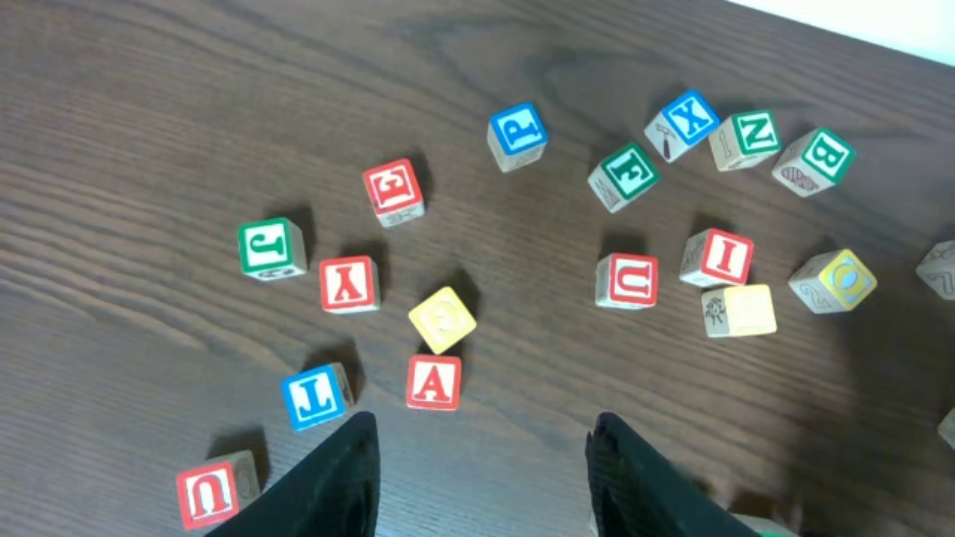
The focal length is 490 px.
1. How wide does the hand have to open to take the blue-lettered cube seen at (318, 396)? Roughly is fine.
It measures about 3cm.
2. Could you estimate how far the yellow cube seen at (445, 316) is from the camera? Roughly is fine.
I'd estimate 29cm.
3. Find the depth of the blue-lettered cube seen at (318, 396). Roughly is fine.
Maybe 27cm.
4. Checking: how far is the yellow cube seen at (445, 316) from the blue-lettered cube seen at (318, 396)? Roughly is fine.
They're about 8cm apart.
